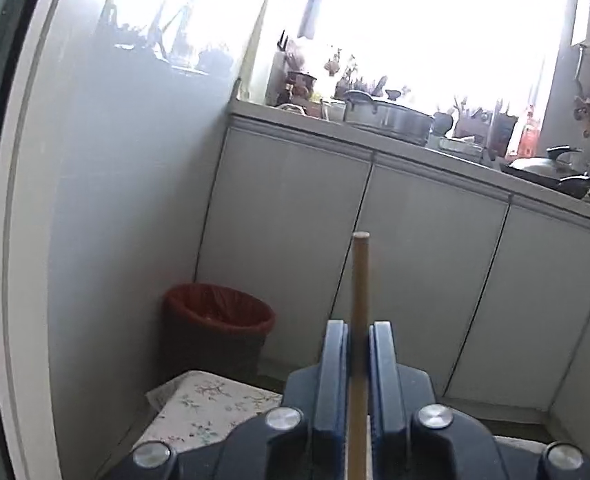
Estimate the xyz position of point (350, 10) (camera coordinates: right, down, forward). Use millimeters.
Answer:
(212, -987, 1630)

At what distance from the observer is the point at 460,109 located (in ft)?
5.059

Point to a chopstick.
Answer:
[357,416]

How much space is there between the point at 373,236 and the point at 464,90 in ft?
3.107

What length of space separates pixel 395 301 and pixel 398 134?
1.498 ft

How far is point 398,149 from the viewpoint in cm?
104.9

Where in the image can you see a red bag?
(218,319)

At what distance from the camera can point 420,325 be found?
1134 mm

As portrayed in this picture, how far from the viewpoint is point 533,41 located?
1.539 m

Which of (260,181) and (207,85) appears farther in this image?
(260,181)

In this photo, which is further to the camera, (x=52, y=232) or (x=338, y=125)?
(x=338, y=125)

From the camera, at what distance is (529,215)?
41.24 inches

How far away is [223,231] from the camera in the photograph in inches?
45.01

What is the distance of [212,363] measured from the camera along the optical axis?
89.2cm

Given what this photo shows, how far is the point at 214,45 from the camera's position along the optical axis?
32.30 inches

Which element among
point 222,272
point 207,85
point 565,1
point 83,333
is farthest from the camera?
point 565,1

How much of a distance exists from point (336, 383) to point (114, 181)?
0.600 metres

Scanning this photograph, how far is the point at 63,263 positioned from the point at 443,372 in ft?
3.441

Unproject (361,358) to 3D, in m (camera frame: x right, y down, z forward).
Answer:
(0.017, 0.032, 0.110)
